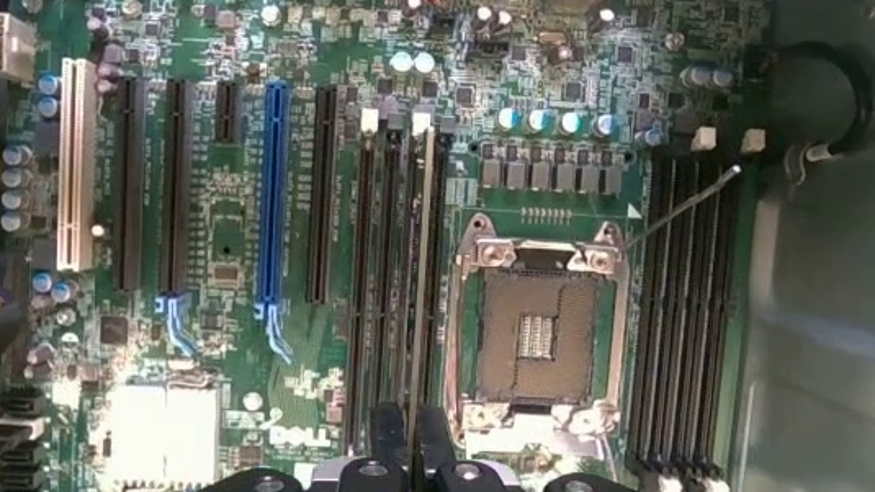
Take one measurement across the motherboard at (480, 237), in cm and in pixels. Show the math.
True span: about 31.1 cm
Opposite edges: (6, 252), (750, 229)
Span in pixels = sqrt((750 - 6)^2 + (252 - 229)^2) = 744 px
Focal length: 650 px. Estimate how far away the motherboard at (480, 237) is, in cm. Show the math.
Distance = focal length * true span / span in pixels = 650 * 31.1 / 744 = 27.2 cm
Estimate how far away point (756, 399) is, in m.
0.27
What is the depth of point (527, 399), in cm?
27.7
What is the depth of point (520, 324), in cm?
27.6
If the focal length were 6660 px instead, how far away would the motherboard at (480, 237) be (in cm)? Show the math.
Distance = focal length * true span / span in pixels = 6660 * 31.1 / 744 = 278.4 cm
